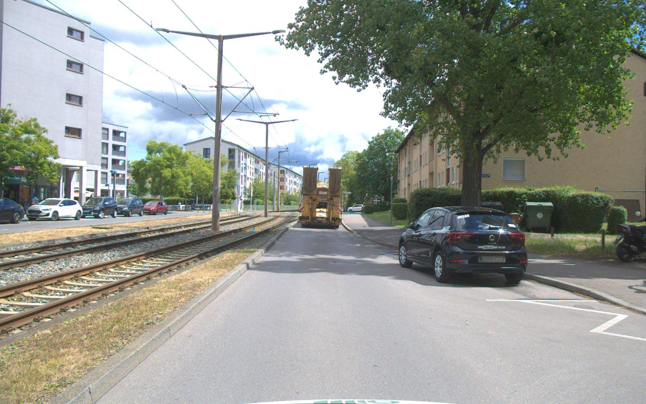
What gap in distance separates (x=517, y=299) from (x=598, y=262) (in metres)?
5.94

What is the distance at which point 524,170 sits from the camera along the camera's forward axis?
3402cm

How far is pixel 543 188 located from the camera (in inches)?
1122

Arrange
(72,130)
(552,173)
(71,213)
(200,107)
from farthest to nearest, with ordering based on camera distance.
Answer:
(72,130), (71,213), (552,173), (200,107)

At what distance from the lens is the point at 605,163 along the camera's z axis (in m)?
33.7

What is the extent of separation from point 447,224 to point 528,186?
784 inches

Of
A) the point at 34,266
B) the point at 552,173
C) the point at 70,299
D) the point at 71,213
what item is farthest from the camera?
the point at 71,213

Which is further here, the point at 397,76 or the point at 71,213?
the point at 71,213

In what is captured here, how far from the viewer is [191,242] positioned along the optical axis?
70.5 ft

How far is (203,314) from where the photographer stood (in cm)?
726

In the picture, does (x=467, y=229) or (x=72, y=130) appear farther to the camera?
(x=72, y=130)

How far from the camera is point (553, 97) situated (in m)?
17.8

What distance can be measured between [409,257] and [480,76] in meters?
9.03

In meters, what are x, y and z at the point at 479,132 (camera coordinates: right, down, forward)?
(6.81, -2.83, 24.45)

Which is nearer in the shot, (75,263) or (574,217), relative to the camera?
(75,263)

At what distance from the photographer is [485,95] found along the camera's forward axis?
20.2 meters

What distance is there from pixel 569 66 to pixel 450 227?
10158mm

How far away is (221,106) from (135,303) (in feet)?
70.6

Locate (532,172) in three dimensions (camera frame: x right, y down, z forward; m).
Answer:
(12.74, -1.58, 33.92)

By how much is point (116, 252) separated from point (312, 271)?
7.49m

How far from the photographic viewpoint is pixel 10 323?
265 inches

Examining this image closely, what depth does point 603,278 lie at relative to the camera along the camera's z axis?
10.6 m

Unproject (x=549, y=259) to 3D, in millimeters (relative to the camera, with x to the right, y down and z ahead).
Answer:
(5891, 1530, 14488)
